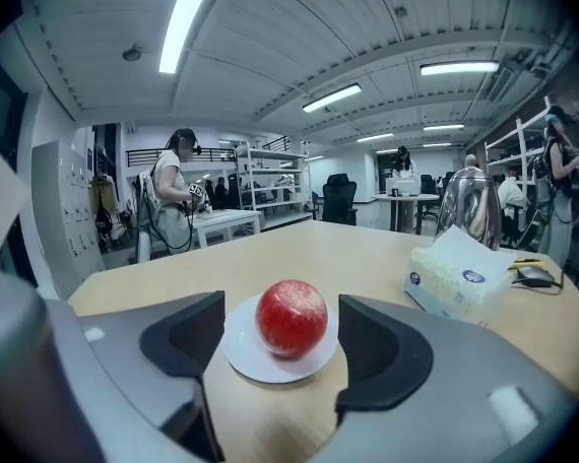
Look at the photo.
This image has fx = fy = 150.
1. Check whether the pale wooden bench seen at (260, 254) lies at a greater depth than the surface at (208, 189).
nope
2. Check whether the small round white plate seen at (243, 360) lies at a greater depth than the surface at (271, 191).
nope
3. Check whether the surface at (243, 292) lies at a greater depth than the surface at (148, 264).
nope
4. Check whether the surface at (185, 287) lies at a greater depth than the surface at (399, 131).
nope
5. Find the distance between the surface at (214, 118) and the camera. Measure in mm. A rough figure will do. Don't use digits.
two thousand five hundred ninety-seven millimetres
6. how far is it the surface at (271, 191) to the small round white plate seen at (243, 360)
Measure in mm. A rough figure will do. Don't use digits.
four thousand three hundred sixty-two millimetres
